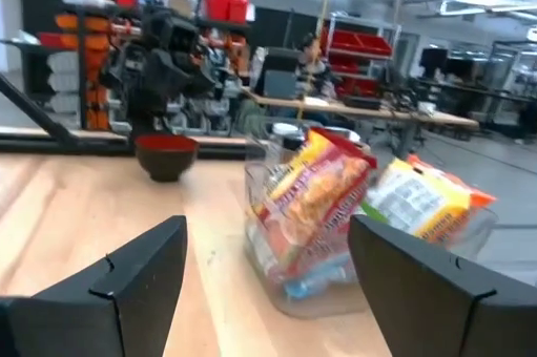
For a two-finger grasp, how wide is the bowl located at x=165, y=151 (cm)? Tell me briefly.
roughly 9.7 centimetres

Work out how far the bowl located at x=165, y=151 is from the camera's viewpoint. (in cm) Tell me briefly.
Around 56.1 centimetres.

